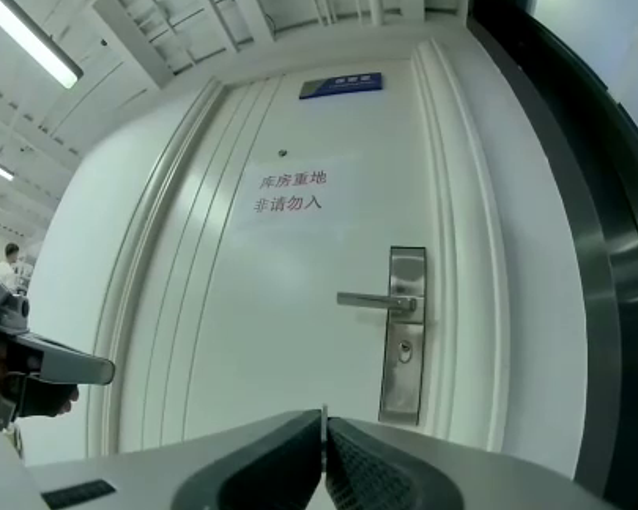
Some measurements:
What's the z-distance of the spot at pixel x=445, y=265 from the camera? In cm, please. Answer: Approximately 41.7 cm.
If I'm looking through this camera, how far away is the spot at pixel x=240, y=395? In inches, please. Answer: Approximately 17.2 in.
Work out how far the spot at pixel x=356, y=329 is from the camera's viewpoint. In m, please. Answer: Looks like 0.435 m.
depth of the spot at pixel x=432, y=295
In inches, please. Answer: Maybe 16.6 in.
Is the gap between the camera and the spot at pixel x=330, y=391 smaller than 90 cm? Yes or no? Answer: yes
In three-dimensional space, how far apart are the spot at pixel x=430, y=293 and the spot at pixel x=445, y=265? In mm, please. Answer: About 61 mm, straight-line.
